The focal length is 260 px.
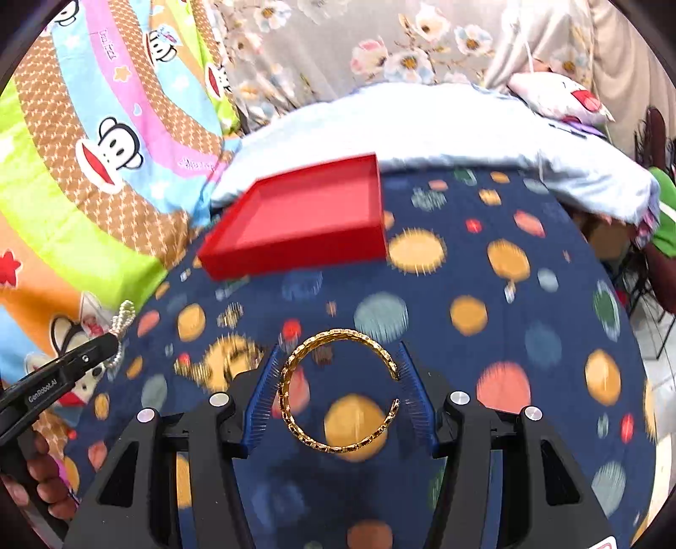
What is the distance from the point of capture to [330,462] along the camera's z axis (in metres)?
0.156

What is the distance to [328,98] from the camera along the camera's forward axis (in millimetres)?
984

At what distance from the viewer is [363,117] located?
72.2cm

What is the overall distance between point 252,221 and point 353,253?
247 millimetres

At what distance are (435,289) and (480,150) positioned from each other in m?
0.333

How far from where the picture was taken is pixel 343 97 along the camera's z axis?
976 millimetres

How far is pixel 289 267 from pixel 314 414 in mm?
175

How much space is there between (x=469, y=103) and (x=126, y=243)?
1.122 meters

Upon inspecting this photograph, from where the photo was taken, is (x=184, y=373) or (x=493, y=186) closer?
(x=184, y=373)

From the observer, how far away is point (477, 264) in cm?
24.8

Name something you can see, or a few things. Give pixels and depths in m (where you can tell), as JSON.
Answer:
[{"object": "pearls", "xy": [124, 317], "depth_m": 0.326}, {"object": "open red box", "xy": [296, 253], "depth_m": 0.286}, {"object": "gold chain-link bangle", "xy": [292, 380]}]

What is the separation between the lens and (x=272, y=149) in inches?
24.98

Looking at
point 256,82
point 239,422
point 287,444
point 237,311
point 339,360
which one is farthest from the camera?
point 256,82

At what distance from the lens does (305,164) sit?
1.616 feet

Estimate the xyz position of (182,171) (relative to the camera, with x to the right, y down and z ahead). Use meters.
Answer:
(-0.416, -0.299, 0.556)

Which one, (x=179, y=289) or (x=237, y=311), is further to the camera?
(x=179, y=289)

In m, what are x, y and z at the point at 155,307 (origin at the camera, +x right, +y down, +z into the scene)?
(-0.293, 0.037, 0.341)

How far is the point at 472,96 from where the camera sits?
0.757 m
